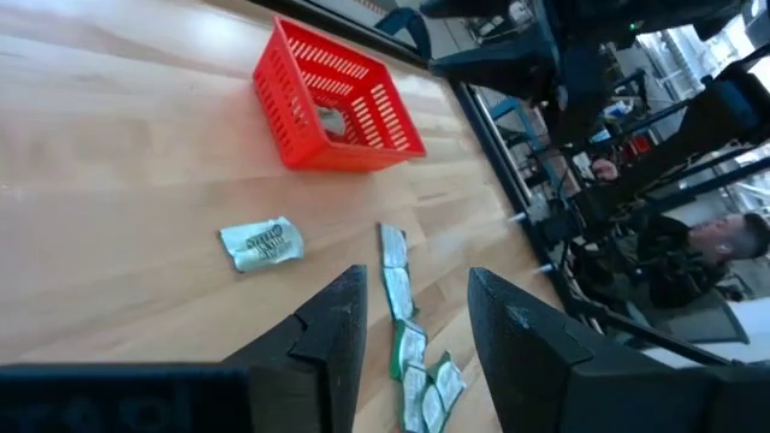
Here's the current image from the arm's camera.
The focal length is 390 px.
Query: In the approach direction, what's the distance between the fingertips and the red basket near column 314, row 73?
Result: 28.8cm
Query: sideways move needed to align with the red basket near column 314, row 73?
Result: left: 7.9cm
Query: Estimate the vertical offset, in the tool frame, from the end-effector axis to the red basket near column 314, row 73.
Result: up: 6.0cm
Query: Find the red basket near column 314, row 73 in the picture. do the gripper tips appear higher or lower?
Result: lower
